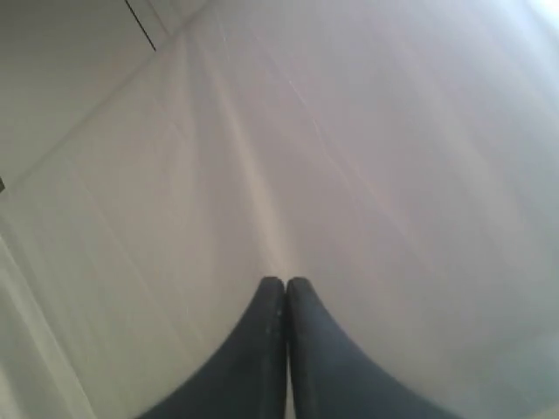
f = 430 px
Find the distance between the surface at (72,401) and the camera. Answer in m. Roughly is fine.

0.77m.

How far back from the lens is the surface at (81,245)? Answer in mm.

784mm.

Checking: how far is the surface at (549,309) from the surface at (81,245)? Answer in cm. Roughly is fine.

79cm.

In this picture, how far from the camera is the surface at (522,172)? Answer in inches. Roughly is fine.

27in.

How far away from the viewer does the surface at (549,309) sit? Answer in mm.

668mm.

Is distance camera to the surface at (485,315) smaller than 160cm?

Yes.

